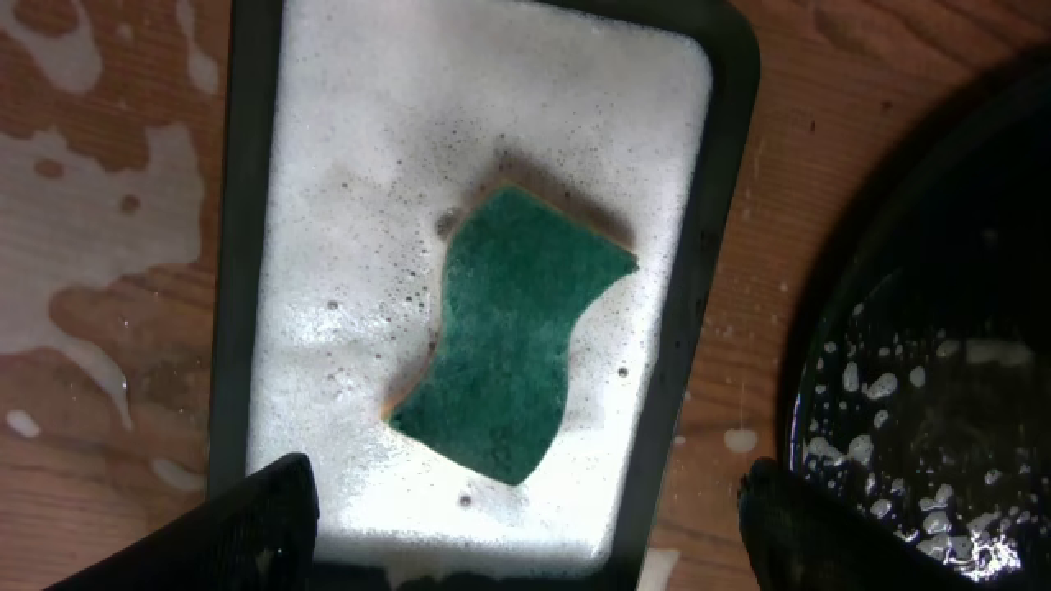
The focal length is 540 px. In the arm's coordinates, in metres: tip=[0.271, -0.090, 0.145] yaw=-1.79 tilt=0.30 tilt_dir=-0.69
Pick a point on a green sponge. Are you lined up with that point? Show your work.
Green sponge: pixel (531, 265)
Going straight down, the gripper lands at: (483, 318)
Gap right in the image ≈ 0.020 m
Gap up in the image ≈ 0.023 m
Image right, in the arm's axes = (cos(yaw), sin(yaw)) = (cos(-1.79), sin(-1.79)) = (-0.217, -0.976)
Image up, in the arm's axes = (-sin(yaw), cos(yaw)) = (0.976, -0.217)
Move = gap right × image right + gap up × image up = 0.020 × (-0.217, -0.976) + 0.023 × (0.976, -0.217) = (0.018, -0.025) m
New position = tip + move = (0.271, -0.090) + (0.018, -0.025) = (0.289, -0.115) m
Distance to move = √(0.018² + (-0.025)²) = 0.031 m
Lined up (within 0.02 m)? 0.031 ≥ 0.02, so no
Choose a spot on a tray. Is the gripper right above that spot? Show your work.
Tray: pixel (486, 539)
Going straight down, the gripper lands at: (483, 318)
Gap right in the image ≈ 0.001 m
Gap up in the image ≈ -0.111 m
Image right, in the arm's axes = (cos(yaw), sin(yaw)) = (cos(-1.79), sin(-1.79)) = (-0.217, -0.976)
Image up, in the arm's axes = (-sin(yaw), cos(yaw)) = (0.976, -0.217)
Move = gap right × image right + gap up × image up = 0.001 × (-0.217, -0.976) + (-0.111) × (0.976, -0.217) = (-0.109, 0.023) m
New position = tip + move = (0.271, -0.090) + (-0.109, 0.023) = (0.162, -0.067) m
Distance to move = √((-0.109)² + 0.023²) = 0.111 m
Lined up (within 0.02 m)? 0.111 ≥ 0.02, so no
